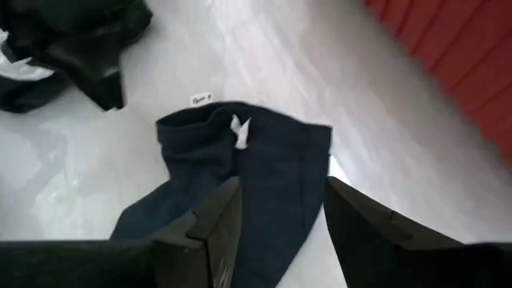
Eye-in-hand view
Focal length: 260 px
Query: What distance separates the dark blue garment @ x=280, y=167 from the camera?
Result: About 31.3 cm.
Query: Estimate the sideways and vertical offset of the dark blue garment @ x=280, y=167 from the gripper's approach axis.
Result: 1.7 cm to the right, 8.0 cm down.
